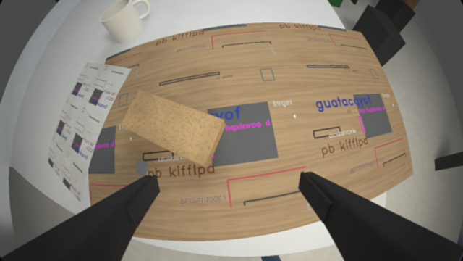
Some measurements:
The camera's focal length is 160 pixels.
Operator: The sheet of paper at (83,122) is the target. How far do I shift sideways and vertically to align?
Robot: Left by 0.312 m and up by 0.016 m.
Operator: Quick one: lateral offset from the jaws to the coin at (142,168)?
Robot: Left by 0.132 m.
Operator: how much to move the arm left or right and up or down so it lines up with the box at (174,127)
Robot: Left by 0.071 m and up by 0.013 m.
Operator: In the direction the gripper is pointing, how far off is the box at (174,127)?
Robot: Approximately 0.120 m.
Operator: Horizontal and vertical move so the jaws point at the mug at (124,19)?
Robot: Left by 0.231 m and up by 0.239 m.
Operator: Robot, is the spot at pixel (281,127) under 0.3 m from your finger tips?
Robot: Yes.
